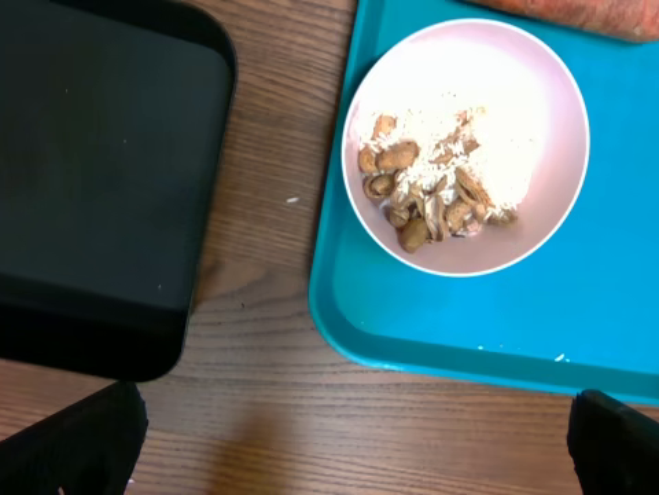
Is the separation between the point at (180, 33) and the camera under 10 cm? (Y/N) N
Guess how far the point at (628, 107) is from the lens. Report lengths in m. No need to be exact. 0.25 m
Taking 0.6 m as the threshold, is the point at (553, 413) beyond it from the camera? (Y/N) N
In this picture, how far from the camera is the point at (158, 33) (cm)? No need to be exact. 23 cm
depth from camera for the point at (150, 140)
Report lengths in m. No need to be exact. 0.25 m
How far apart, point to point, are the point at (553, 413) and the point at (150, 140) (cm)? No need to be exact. 31 cm
